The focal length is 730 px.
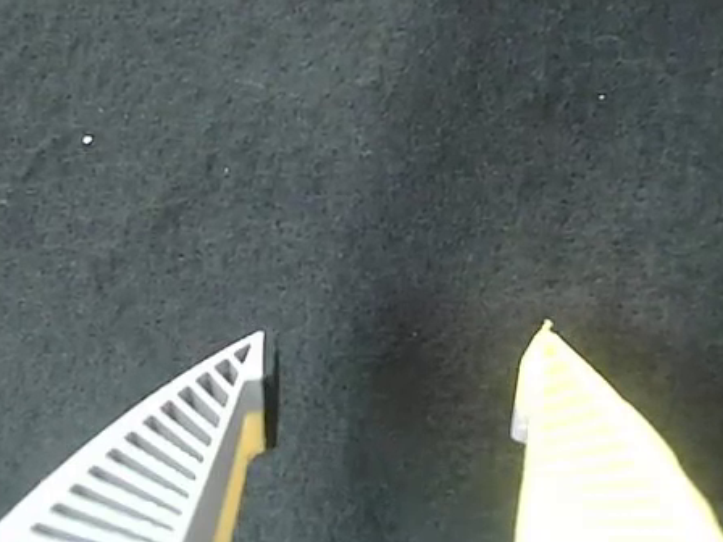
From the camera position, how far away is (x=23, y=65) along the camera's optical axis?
175 millimetres

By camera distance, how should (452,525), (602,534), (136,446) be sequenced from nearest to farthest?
1. (602,534)
2. (136,446)
3. (452,525)

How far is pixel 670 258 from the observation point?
0.14 meters

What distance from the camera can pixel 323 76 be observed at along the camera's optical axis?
157 millimetres

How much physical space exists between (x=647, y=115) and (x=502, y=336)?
5.1 cm

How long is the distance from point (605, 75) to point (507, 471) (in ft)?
0.26

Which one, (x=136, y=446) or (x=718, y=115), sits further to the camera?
(x=718, y=115)

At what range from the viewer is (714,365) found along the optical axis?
133 mm

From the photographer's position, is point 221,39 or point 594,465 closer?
point 594,465

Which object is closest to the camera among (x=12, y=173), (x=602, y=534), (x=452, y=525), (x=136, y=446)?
(x=602, y=534)

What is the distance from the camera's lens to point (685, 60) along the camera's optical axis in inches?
5.61

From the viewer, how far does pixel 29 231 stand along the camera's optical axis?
0.548 ft

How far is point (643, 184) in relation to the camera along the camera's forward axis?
141mm

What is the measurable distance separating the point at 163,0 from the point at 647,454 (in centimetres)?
14.2

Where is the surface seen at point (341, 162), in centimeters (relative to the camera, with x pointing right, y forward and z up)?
(-0.4, 15.3, 2.3)

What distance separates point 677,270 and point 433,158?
0.05 metres

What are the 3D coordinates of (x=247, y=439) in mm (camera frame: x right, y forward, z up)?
(-18, 115, -27)

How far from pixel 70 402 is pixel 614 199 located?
12.1 cm

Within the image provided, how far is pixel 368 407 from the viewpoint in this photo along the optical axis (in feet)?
0.47

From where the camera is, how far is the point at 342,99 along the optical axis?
0.510ft

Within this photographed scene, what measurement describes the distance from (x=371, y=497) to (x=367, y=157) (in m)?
0.07

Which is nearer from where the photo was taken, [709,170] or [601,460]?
[601,460]

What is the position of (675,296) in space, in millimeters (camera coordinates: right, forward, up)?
(57, 136, -4)
